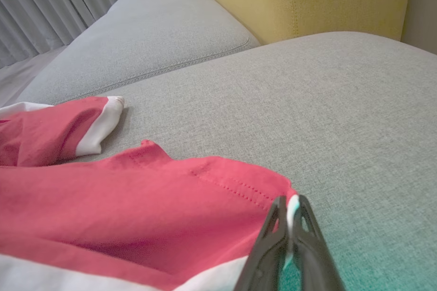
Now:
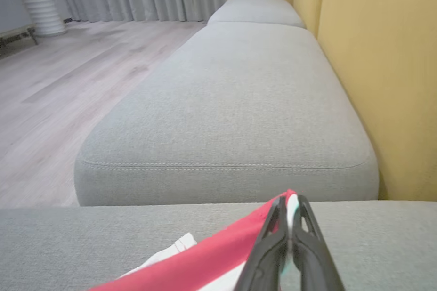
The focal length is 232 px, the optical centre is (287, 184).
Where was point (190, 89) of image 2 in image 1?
[88, 46]
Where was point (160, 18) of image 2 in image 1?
[65, 42]
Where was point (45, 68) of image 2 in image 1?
out of view
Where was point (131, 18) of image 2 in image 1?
[35, 52]
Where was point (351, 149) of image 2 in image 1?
[230, 37]
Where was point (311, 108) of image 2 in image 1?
[193, 23]
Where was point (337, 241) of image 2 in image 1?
[202, 62]
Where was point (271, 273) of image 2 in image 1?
on the gripper
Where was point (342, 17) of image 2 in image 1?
out of view
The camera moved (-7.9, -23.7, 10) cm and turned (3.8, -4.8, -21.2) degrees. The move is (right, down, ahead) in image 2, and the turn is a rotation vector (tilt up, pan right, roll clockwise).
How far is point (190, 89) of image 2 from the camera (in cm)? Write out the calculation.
Match in image 1: (88, 46)
Lens distortion: too large to triangulate
Estimated depth ≈ 50.0 cm
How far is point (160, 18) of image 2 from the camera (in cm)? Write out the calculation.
Match in image 1: (65, 42)
Lens distortion: too large to triangulate
Estimated depth ≈ 268.5 cm
